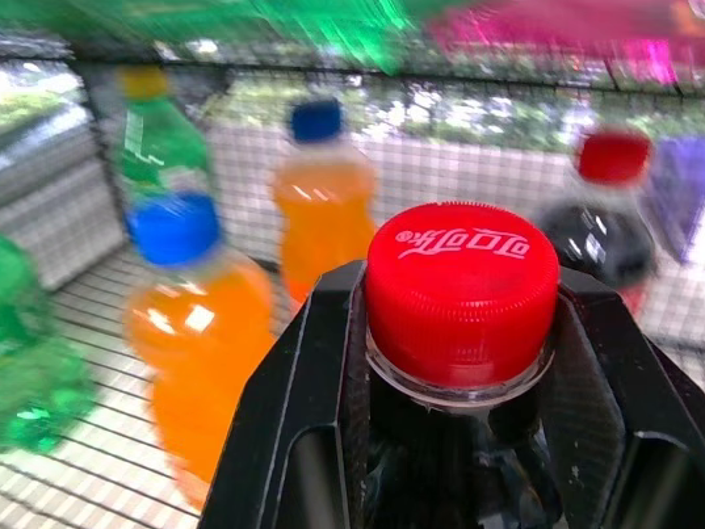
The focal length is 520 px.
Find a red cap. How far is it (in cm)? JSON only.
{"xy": [464, 286], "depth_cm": 7.1}
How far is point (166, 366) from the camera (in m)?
0.19
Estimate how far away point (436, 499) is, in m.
0.08
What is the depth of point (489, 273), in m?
0.07
